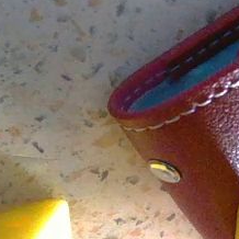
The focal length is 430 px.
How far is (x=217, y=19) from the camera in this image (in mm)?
81

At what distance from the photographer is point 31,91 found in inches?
3.09

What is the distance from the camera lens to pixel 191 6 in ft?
0.26

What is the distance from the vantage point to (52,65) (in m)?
0.08

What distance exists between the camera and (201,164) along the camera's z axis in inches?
3.18

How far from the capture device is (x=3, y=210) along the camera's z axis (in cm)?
9.1

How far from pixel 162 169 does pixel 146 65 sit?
2.0 centimetres

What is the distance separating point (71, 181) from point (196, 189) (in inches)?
1.02

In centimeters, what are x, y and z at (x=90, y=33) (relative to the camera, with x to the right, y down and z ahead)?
(-0.5, -1.5, 7.6)

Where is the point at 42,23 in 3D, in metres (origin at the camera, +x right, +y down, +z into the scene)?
(-0.013, -0.016, 0.072)

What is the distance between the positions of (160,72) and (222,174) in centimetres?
2.3

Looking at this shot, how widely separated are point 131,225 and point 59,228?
0.02 meters

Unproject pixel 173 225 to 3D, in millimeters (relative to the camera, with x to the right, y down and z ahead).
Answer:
(14, 26, 109)

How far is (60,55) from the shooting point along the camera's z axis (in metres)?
0.08

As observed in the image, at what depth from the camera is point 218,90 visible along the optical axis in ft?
0.23

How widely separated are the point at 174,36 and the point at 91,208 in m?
0.04

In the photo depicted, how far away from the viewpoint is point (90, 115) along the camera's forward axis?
85 mm
